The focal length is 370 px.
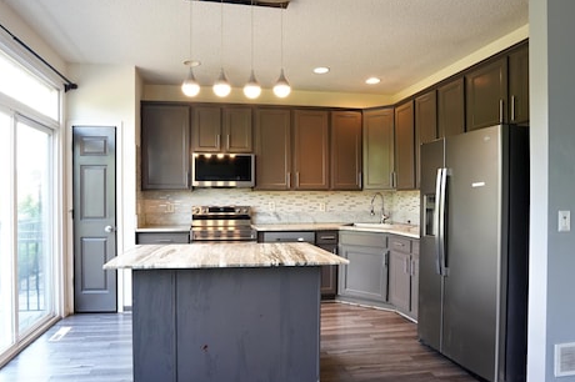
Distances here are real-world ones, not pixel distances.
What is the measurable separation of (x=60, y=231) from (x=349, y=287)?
10.8ft

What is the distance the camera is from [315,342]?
2.33 metres

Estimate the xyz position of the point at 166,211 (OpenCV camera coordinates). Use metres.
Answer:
(-1.56, 0.27, 4.59)

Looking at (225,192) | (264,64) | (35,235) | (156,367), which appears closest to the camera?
(156,367)

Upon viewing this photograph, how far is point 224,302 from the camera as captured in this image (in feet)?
7.22

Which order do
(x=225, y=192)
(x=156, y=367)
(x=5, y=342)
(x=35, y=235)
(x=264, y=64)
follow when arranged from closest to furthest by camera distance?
(x=156, y=367) → (x=5, y=342) → (x=35, y=235) → (x=264, y=64) → (x=225, y=192)

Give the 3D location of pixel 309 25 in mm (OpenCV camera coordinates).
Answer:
(170, -1377, 3120)

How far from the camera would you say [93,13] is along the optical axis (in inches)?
110

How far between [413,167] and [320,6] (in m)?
2.27

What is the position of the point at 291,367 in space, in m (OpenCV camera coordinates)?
(0.02, 1.11, 2.28)

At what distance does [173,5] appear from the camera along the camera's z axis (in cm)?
274

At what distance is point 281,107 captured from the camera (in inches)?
185

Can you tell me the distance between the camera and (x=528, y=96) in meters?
2.93

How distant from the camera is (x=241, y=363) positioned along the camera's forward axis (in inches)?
87.2

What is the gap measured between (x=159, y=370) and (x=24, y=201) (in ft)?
6.80

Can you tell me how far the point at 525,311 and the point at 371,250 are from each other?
1850 mm

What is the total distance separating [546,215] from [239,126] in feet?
10.7

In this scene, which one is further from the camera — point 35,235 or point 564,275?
point 35,235

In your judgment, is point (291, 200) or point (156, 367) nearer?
point (156, 367)

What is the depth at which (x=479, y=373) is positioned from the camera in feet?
8.47

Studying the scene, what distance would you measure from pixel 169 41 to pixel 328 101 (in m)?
2.46

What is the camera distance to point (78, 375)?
2.46 meters
